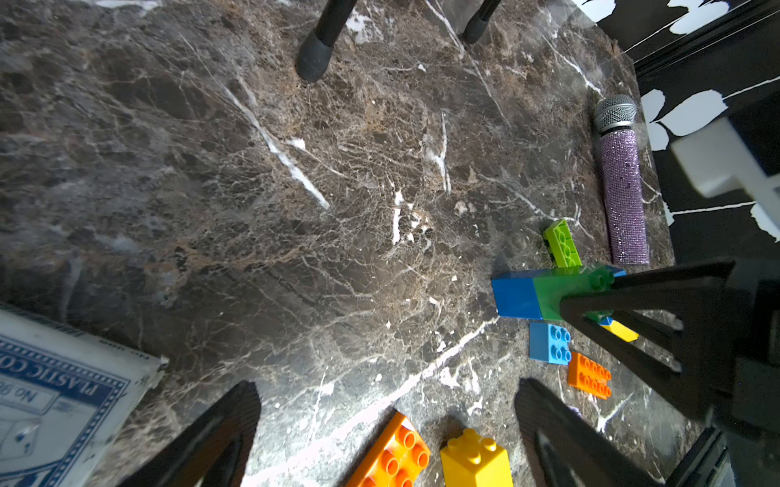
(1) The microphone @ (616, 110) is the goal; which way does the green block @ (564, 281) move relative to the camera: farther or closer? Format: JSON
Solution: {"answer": "farther"}
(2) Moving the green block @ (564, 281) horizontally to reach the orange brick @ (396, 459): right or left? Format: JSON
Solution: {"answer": "left"}
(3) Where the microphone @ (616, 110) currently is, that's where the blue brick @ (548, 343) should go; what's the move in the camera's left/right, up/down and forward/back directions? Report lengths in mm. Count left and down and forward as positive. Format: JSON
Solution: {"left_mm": -191, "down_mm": -264, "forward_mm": 151}
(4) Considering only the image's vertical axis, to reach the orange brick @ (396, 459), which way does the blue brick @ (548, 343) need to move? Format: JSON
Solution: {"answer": "down"}
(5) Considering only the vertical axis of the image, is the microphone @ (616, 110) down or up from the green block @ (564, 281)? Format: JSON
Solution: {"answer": "up"}
